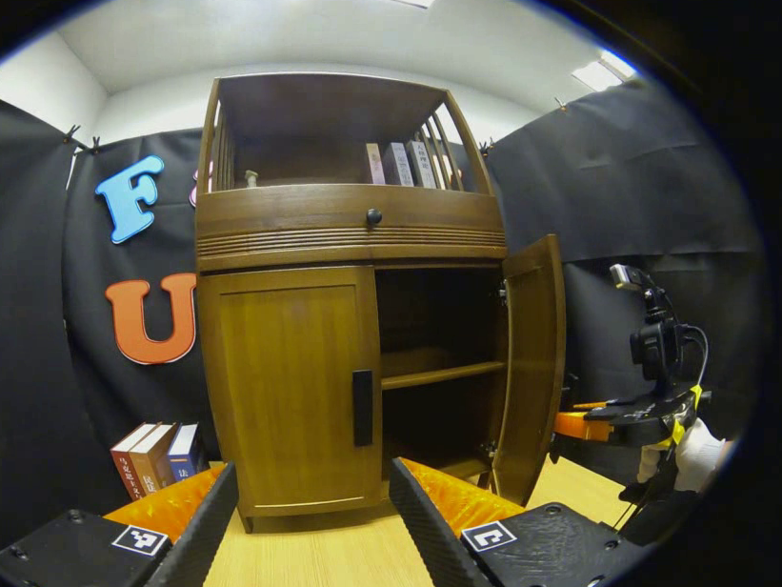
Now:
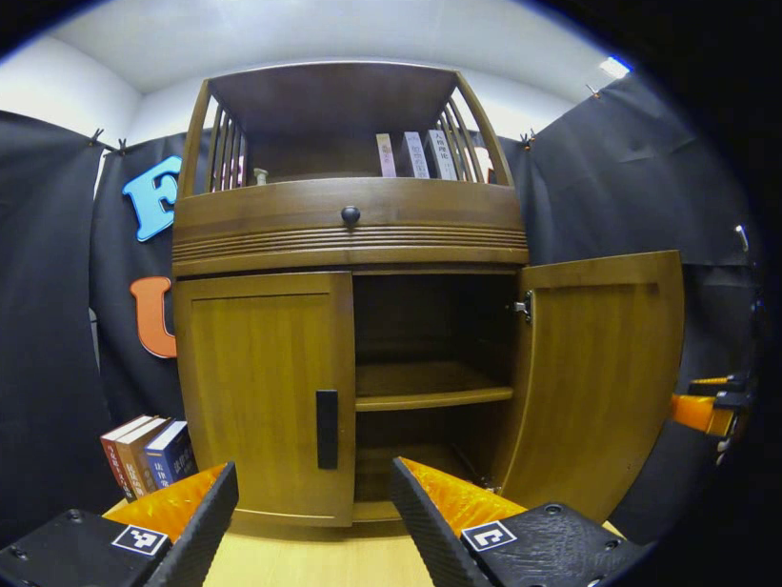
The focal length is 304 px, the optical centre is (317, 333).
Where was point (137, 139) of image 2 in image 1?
[110, 138]
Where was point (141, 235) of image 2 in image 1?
[116, 237]
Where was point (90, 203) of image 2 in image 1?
[62, 202]
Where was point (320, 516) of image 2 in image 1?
[349, 499]
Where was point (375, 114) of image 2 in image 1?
[369, 124]
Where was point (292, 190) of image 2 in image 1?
[319, 191]
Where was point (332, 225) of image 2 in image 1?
[356, 225]
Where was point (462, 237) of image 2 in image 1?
[458, 238]
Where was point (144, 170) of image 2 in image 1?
[119, 169]
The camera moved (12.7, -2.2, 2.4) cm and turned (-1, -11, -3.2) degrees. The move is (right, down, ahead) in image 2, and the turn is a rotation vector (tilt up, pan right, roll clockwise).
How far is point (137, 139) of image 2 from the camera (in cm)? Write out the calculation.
Match in image 1: (110, 138)
Lens distortion: too large to triangulate
Depth ≈ 80.6 cm
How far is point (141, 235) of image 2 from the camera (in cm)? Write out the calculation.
Match in image 1: (116, 237)
Lens distortion: too large to triangulate
Depth ≈ 84.2 cm
